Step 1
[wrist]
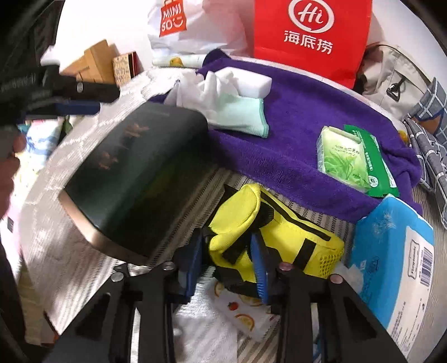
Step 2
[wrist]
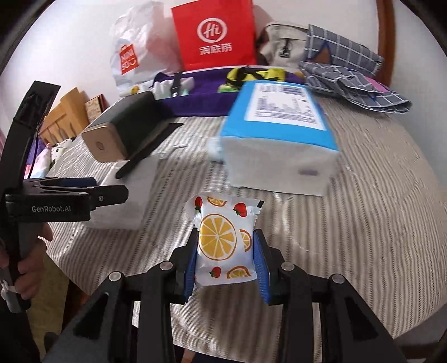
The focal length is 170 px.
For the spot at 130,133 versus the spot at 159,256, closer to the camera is the spot at 159,256.
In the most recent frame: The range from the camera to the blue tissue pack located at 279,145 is 4.4 inches.
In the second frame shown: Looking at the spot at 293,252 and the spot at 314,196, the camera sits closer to the spot at 293,252.
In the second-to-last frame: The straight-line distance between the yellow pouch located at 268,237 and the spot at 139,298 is 3.7 inches.
